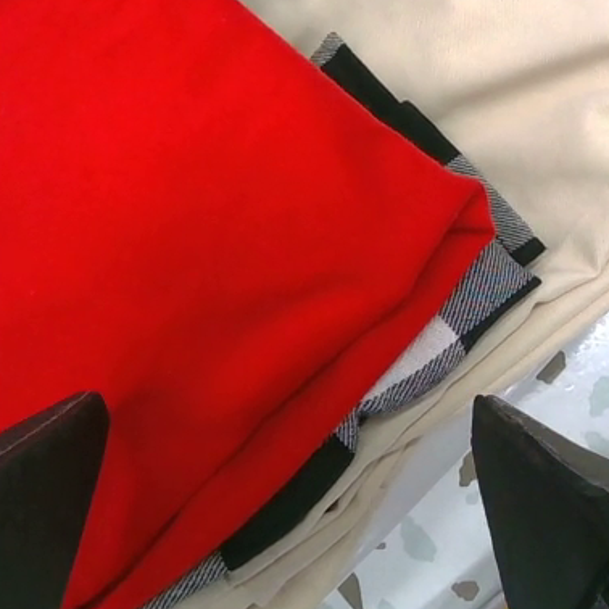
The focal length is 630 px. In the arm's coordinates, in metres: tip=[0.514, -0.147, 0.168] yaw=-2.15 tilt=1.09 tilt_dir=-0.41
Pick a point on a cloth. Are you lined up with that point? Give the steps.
Cloth: at (76, 181)
Where the gripper would land if lowered vertically: (286, 406)
Error right in the image ≈ -0.054 m
Error up in the image ≈ 0.058 m
Image right, in the arm's axes = (cos(yaw), sin(yaw)) = (cos(-2.15), sin(-2.15)) = (-0.547, -0.837)
Image up, in the arm's axes = (-sin(yaw), cos(yaw)) = (0.837, -0.547)
Move = error right × image right + error up × image up = -0.054 × (-0.547, -0.837) + 0.058 × (0.837, -0.547) = (0.078, 0.013) m
Target = tip + move = (0.514, -0.147) + (0.078, 0.013) = (0.592, -0.134) m
Length of the move = √(0.078² + 0.013²) = 0.079 m
Lined up (within 0.02 m)? 0.079 ≥ 0.02, so no
